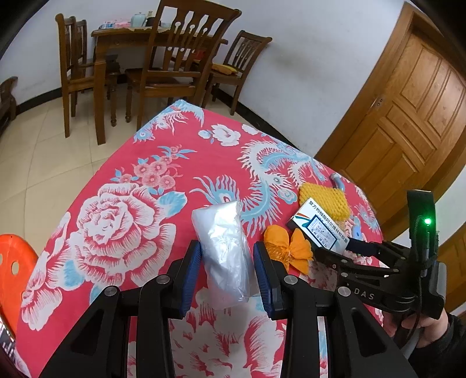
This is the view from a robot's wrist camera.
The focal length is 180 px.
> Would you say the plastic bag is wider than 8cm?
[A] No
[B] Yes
A
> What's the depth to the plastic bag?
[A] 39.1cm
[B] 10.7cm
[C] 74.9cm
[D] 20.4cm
B
